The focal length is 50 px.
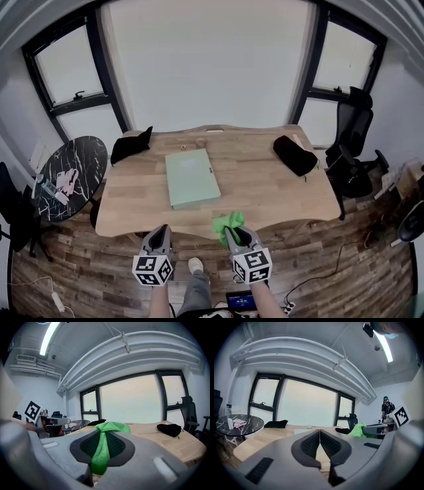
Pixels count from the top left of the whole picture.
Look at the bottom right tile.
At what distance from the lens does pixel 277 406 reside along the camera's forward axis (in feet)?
3.108

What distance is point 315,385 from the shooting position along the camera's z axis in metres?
1.263

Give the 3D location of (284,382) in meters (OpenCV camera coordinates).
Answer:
(-0.841, -0.568, 0.999)

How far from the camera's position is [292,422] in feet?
3.576

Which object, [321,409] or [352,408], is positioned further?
[352,408]

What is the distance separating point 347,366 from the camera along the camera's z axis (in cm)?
72.7

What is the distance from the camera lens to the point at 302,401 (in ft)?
3.858

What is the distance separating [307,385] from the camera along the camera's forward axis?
47.80 inches

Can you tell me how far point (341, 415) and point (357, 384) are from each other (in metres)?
1.107

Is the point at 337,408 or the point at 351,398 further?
the point at 351,398

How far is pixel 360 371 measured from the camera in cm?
75.5

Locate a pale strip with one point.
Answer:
(302, 431)

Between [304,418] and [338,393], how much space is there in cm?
121.9

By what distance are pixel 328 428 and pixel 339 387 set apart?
1.073 metres

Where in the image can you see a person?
[387,408]

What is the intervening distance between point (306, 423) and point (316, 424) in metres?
0.255

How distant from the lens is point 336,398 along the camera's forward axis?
1.490 metres

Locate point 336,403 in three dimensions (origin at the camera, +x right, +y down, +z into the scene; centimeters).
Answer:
(54.7, -8.0, 146.3)

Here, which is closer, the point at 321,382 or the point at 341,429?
the point at 341,429
